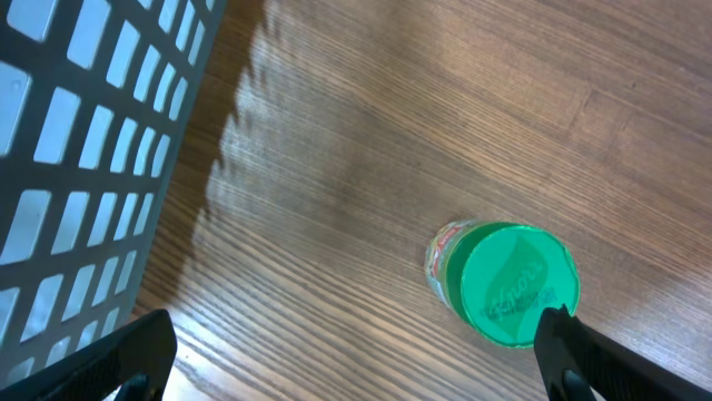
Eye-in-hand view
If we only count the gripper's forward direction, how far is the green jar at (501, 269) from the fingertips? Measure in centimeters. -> Projected onto the approach axis, the distance from the fingertips to the green jar at (501, 269) comes to 8.6 cm.
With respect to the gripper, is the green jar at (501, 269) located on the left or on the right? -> With respect to the fingers, the green jar at (501, 269) is located on the right.
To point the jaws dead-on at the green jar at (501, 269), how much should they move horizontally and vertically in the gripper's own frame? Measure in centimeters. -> To line the gripper up with the green jar at (501, 269) in its own frame, it should move 7.7 cm to the right and 4.4 cm down.
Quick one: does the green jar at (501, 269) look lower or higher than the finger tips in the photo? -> The green jar at (501, 269) is higher in the photo.
